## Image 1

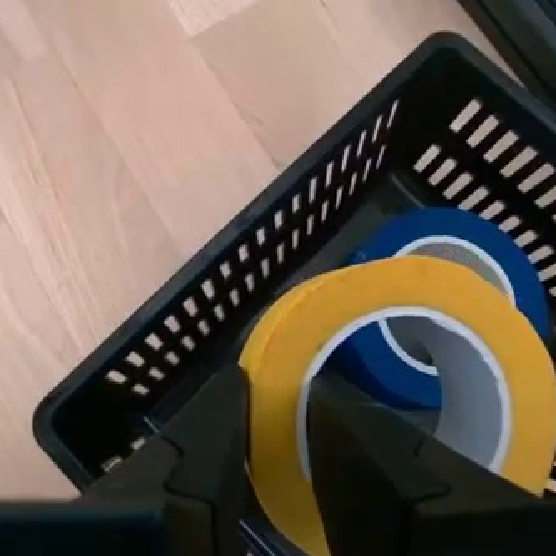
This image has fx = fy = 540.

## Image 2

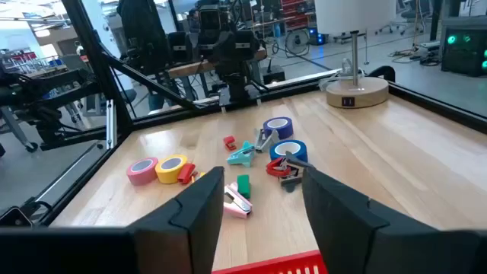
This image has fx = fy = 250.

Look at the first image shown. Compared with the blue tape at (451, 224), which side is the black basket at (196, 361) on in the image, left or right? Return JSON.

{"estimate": "left"}

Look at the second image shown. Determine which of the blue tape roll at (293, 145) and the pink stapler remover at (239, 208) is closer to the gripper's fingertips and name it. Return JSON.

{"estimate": "pink stapler remover"}

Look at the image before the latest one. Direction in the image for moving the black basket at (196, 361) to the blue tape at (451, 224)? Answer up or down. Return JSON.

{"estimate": "up"}

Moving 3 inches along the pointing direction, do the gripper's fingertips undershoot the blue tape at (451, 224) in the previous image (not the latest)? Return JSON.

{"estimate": false}

